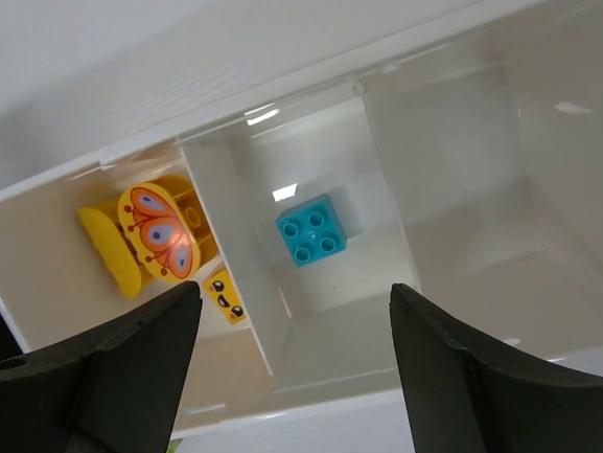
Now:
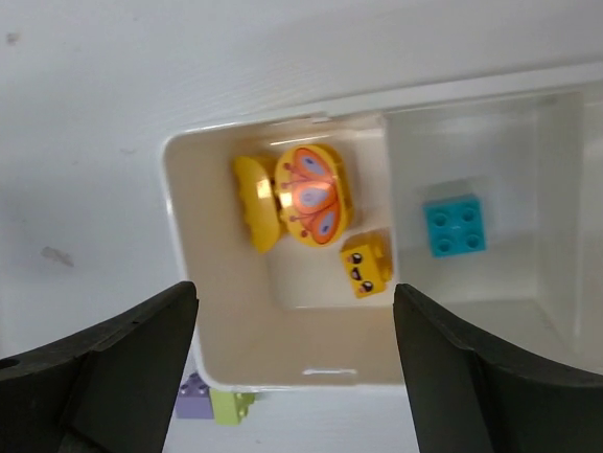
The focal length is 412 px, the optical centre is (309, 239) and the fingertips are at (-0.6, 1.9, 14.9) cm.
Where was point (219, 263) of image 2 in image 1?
[80, 321]
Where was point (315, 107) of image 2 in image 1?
[92, 157]
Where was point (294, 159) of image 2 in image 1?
[132, 200]
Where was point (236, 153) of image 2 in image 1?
[80, 205]
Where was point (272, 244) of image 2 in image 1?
[138, 288]
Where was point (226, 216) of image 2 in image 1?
[80, 271]
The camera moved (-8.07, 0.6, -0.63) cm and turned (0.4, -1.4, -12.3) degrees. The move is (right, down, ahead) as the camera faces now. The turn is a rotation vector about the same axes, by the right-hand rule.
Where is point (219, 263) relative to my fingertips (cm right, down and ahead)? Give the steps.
In image 1: (80, 321)
Lens distortion: small
Without the rotation = (80, 321) rotated by (-0.4, 1.4, 12.3) degrees = (80, 274)
Parallax in x = 80 − 219 = -139 px
Pixels from centre = 80 − 309 = -229 px
Depth = (focal length × move right − pixels from centre × move ahead) ÷ parallax = (412 × (-8.07) − (-229) × (-0.63)) ÷ (-139) = (-3324.84 − 144.27) ÷ (-139) = -3469.11 ÷ (-139) = 25.0 cm
Right of the camera = (x − centre x) × depth ÷ focal length = (219 − 309) × 25.0 ÷ 412 = -5.5 cm
Down from the camera = (y − centre y) × depth ÷ focal length = (263 − 239) × 25.0 ÷ 412 = 1.5 cm
Offset = (right, down, depth) − fingertips = (-5.5, 1.5, 25.0) − (-0.6, 1.9, 14.9) = (-4.9, -0.4, 10.1) cm
Would closing now pinch that exact spot? no
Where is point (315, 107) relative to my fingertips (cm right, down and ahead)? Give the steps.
In image 1: (92, 157)
Lens distortion: small
Without the rotation = (92, 157) rotated by (-0.4, 1.4, 12.3) degrees = (127, 118)
Parallax in x = 127 − 315 = -188 px
Pixels from centre = 127 − 309 = -182 px
Depth = (focal length × move right − pixels from centre × move ahead) ÷ parallax = (412 × (-8.07) − (-182) × (-0.63)) ÷ (-188) = (-3324.84 − 114.66) ÷ (-188) = -3439.5 ÷ (-188) = 18.3 cm
Right of the camera = (x − centre x) × depth ÷ focal length = (315 − 309) × 18.3 ÷ 412 = 0.3 cm
Down from the camera = (y − centre y) × depth ÷ focal length = (107 − 239) × 18.3 ÷ 412 = -5.9 cm
Offset = (right, down, depth) − fingertips = (0.3, -5.9, 18.3) − (-0.6, 1.9, 14.9) = (0.9, -7.8, 3.4) cm
Would closing now pinch that exact spot? no
